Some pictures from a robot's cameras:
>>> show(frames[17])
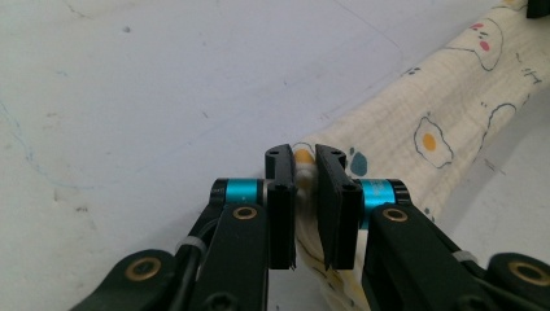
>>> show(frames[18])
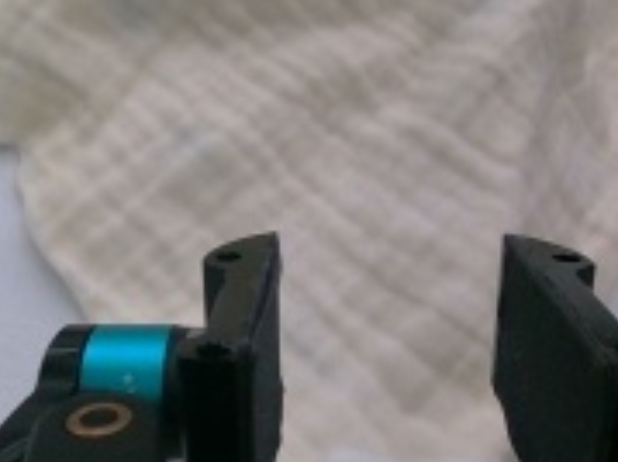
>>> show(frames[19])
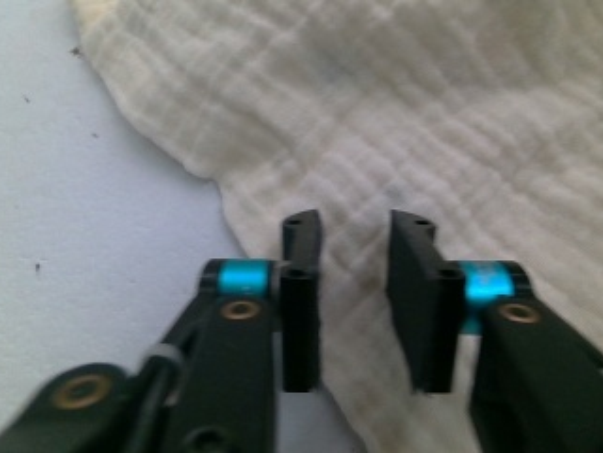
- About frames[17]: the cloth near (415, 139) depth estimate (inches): 6.4
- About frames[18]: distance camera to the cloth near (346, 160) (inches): 7.5
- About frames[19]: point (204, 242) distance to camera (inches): 4.8
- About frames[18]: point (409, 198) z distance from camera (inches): 7.2
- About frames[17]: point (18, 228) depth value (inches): 5.1
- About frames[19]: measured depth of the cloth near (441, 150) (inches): 4.8
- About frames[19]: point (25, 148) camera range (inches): 5.5
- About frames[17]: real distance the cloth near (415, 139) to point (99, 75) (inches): 8.0
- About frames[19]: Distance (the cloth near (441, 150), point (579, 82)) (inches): 2.4
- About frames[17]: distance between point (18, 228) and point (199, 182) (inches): 3.3
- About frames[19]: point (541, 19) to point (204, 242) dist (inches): 5.3
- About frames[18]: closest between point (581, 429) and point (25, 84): point (581, 429)
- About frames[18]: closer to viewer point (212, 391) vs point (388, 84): point (212, 391)
